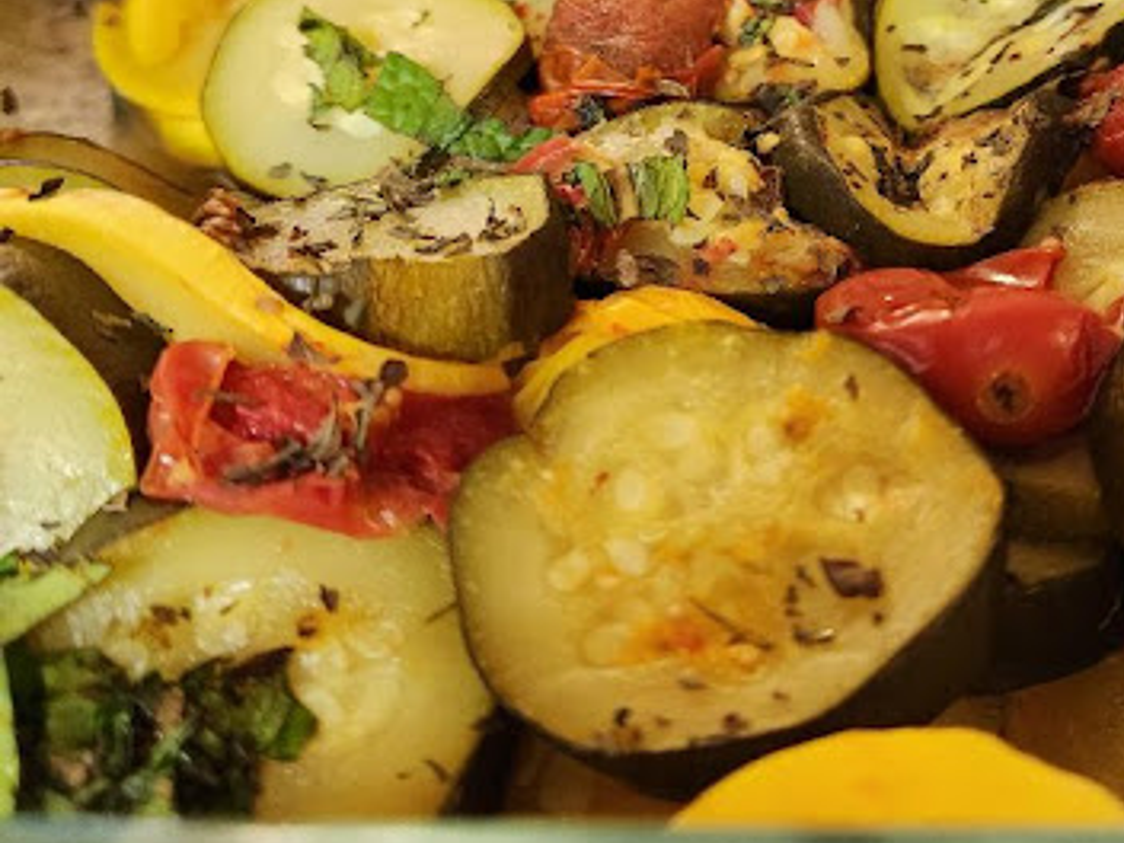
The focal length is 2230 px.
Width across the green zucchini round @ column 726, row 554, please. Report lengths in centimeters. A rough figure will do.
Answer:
5
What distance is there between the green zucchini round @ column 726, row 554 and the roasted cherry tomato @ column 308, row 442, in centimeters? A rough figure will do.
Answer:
4
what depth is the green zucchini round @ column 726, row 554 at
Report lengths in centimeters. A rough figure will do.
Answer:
21
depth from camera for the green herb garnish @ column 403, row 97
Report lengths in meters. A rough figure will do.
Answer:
0.28
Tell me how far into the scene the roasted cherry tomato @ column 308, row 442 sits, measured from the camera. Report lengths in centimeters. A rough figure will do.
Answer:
22
